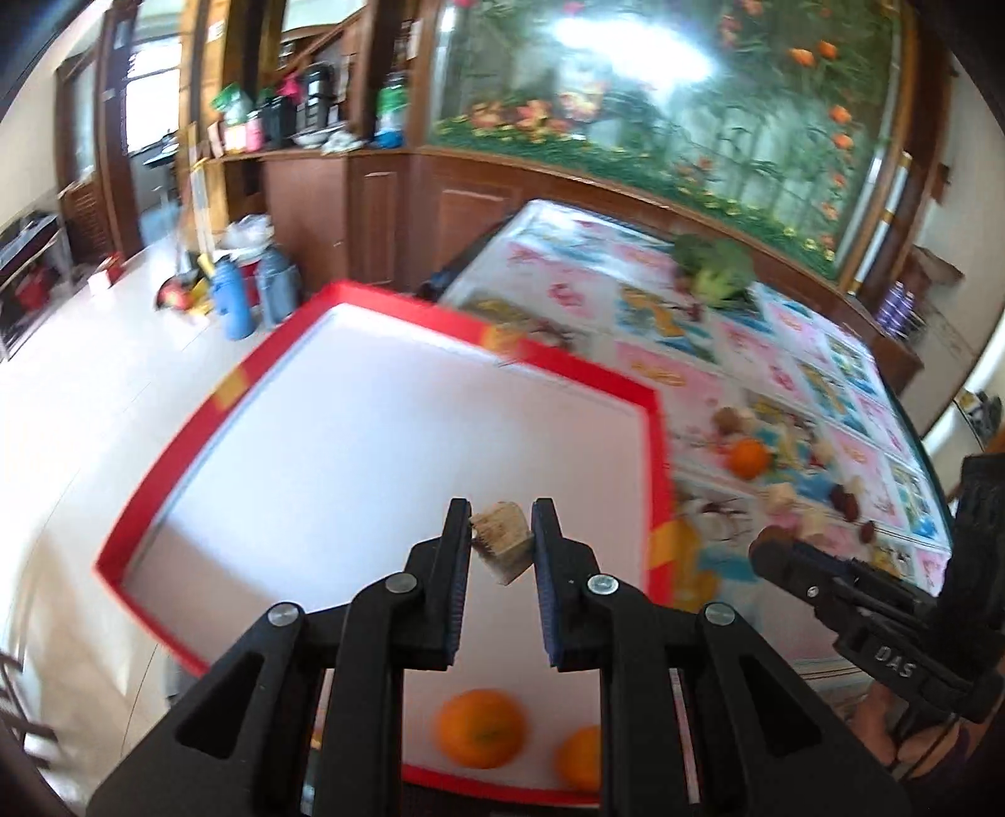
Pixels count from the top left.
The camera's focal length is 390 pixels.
In this image, the depth of the table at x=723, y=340 is roughly 0.41 metres.
The 3D distance between the table and the red tray at x=390, y=315 comes to 0.38 metres.
Measured from the camera, the tan cube is 0.10 metres away.
